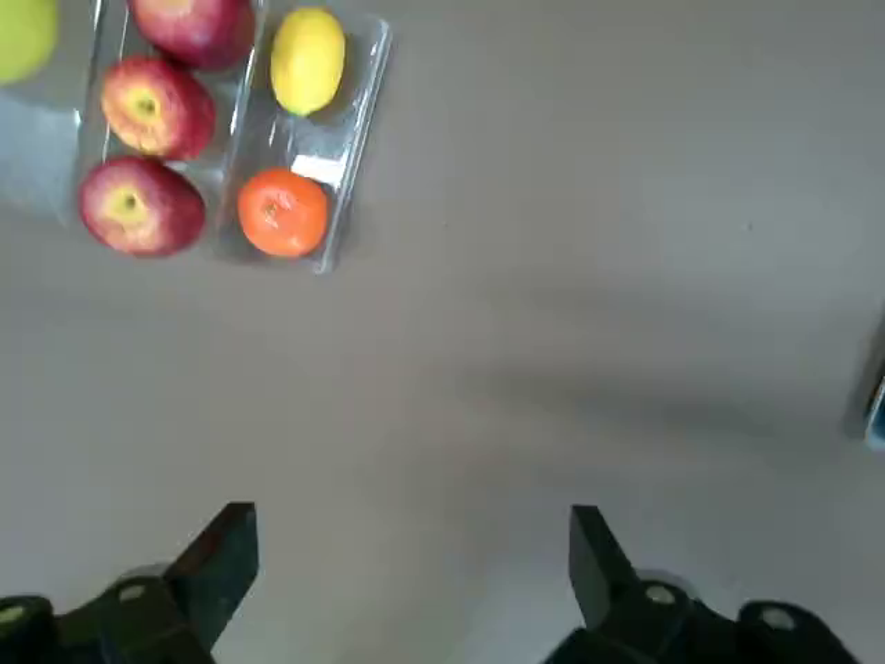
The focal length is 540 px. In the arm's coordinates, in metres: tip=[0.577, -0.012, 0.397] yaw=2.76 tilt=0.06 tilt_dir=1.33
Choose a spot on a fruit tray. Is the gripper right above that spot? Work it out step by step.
Fruit tray: pixel (325, 166)
Going straight down, the gripper lands at: (439, 315)
Offset right in the image ≈ -0.108 m
Offset up in the image ≈ 0.146 m
Image right, in the arm's axes = (cos(yaw), sin(yaw)) = (cos(2.76), sin(2.76)) = (-0.928, 0.372)
Image up, in the arm's axes = (-sin(yaw), cos(yaw)) = (-0.372, -0.928)
Move = offset right · image right + offset up · image up = -0.108 · (-0.928, 0.372) + 0.146 · (-0.372, -0.928) = (0.046, -0.176) m
New position = tip + move = (0.577, -0.012) + (0.046, -0.176) = (0.623, -0.188) m
Length of the move = √(0.046² + (-0.176)²) = 0.182 m
Lined up (within 0.02 m)? 0.182 ≥ 0.02, so no
